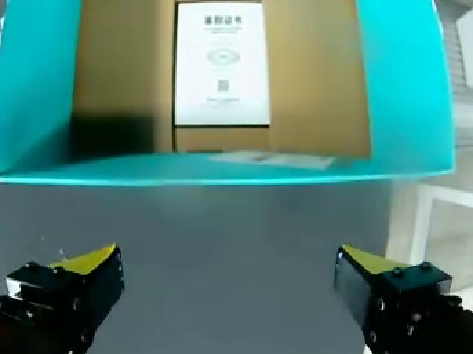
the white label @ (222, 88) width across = 0.112 m
